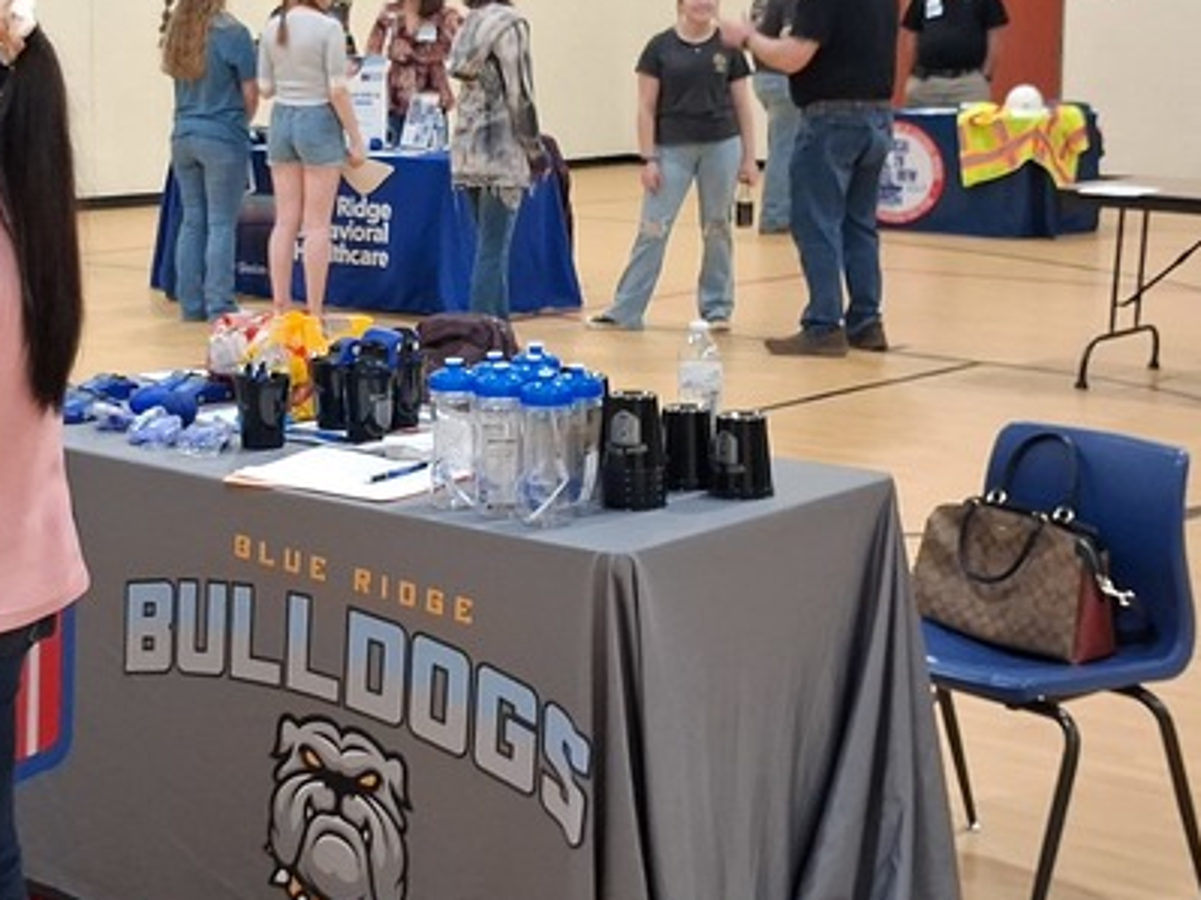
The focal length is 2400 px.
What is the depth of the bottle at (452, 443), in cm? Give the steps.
Edges: (452, 361), (454, 509)
True size ≈ 20.6 cm
Size in the image = √((454 - 452)² + (509 - 361)²) = 148 px
Distance = focal length · true size / size in the image = 2400 · 20.6 / 148 = 334.1 cm
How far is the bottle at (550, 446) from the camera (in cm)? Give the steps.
Edges: (556, 368), (551, 523)
True size ≈ 21.7 cm
Size in the image = √((556 - 551)² + (523 - 368)²) = 155 px
Distance = focal length · true size / size in the image = 2400 · 21.7 / 155 = 336.0 cm
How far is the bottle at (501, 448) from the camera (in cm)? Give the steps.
Edges: (497, 360), (497, 517)
True size ≈ 22.3 cm
Size in the image = 517 - 360 = 157 px
Distance = focal length · true size / size in the image = 2400 · 22.3 / 157 = 340.9 cm
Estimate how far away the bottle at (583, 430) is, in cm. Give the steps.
Edges: (587, 367), (582, 509)
True size ≈ 20.5 cm
Size in the image = √((587 - 582)² + (509 - 367)²) = 142 px
Distance = focal length · true size / size in the image = 2400 · 20.5 / 142 = 346.5 cm
